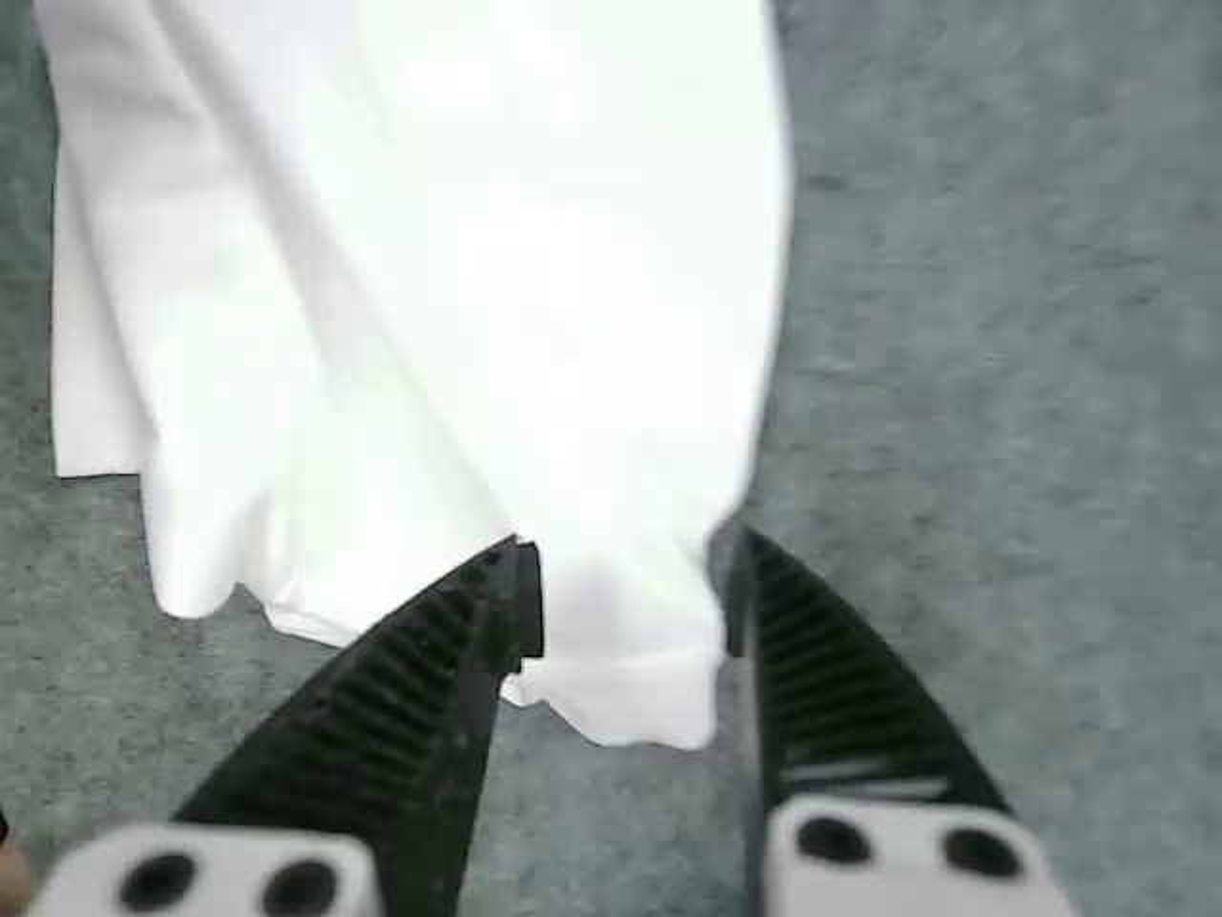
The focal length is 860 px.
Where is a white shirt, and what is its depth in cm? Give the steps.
Position in the image: (480, 287)
Edges: (52, 374), (768, 374)
Size in the image = 768 - 52 = 716 px
Physical size ≈ 16.3 cm
Distance from the camera = focal length * physical size / size in the image = 860 * 16.3 / 716 = 19.6 cm
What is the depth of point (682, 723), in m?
0.241
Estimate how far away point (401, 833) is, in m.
0.080
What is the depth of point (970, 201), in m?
0.215
